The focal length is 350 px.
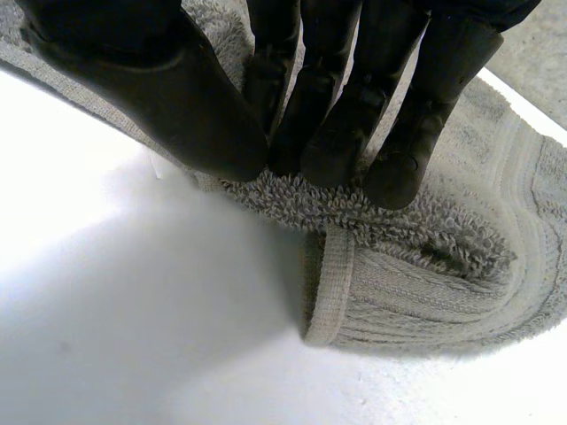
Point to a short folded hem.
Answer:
(330, 283)

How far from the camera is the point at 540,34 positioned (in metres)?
0.512

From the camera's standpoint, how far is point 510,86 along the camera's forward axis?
0.553 meters

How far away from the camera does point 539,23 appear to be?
1.670ft

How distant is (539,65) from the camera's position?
522mm
